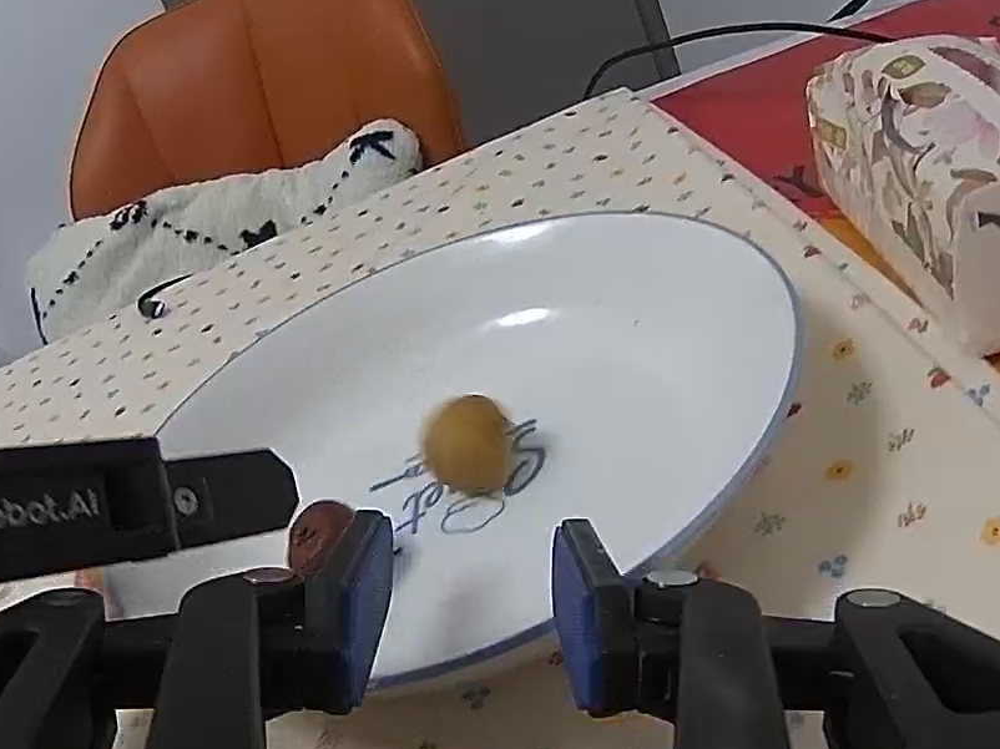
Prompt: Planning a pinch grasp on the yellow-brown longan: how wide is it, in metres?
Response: 0.024 m.

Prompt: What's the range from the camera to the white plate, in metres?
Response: 0.284 m.

